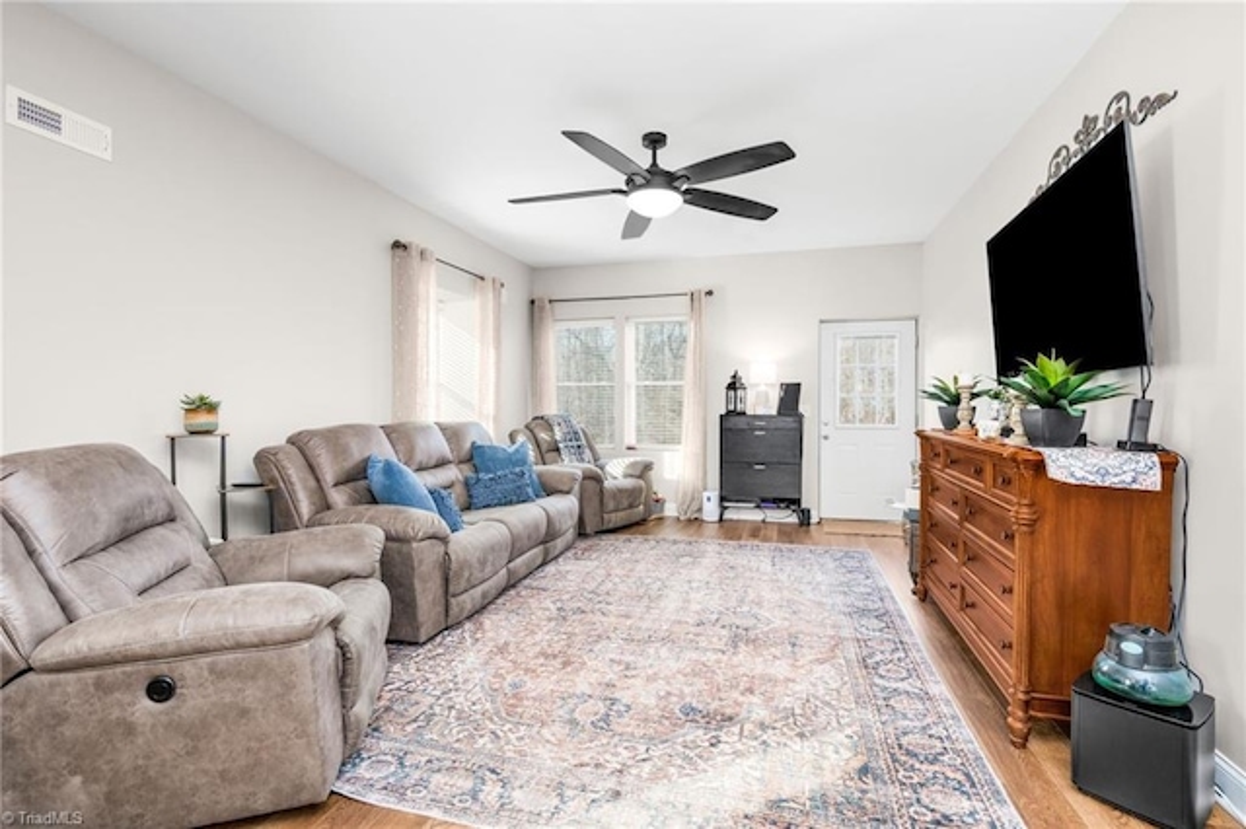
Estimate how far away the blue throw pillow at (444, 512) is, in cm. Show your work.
Edges: (436, 487), (457, 532)
Real size ≈ 28.6 cm
Size in the image = sqrt((457 - 436)^2 + (532 - 487)^2) = 50 px
Focal length ≈ 570 px
Depth = focal length * real size / size in the image = 570 * 28.6 / 50 = 326.0 cm
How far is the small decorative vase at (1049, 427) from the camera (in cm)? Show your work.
Edges: (1021, 418), (1084, 422)
Real size ≈ 21.8 cm
Size in the image = sqrt((1084 - 1021)^2 + (422 - 418)^2) = 63 px
Depth = focal length * real size / size in the image = 570 * 21.8 / 63 = 197.2 cm
